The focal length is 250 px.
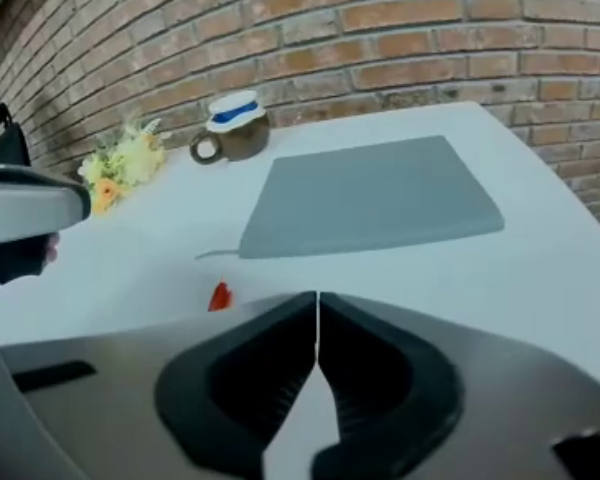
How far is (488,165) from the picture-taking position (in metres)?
0.213

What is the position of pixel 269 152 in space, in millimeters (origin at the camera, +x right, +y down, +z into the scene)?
(-49, -132, 364)

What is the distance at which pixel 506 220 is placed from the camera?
0.170 meters

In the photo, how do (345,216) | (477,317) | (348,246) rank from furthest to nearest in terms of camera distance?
(345,216) → (348,246) → (477,317)

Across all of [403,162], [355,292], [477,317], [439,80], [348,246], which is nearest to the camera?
[477,317]

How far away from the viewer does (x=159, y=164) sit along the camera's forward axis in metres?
0.443

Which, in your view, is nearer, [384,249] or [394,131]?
[384,249]

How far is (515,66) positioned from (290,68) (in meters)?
0.478

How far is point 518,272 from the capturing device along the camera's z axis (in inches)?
5.60

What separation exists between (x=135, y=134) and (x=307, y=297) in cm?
46.1

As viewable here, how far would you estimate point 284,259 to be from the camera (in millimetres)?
217

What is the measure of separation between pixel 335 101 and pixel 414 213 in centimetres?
37.6

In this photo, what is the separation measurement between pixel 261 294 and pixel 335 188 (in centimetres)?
12.8

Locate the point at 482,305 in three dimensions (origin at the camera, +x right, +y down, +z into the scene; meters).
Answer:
(0.115, 0.048, 0.141)

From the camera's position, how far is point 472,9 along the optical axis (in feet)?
0.853

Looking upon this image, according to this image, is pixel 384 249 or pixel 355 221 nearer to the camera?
pixel 384 249

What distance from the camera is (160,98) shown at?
1.753ft

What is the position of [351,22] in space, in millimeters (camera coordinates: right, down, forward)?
(92, -393, 335)

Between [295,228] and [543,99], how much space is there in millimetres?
613

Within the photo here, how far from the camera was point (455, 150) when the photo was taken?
24.4 centimetres

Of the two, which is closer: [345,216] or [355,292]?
[355,292]

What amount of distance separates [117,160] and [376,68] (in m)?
0.522

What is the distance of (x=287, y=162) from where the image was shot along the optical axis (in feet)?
0.995
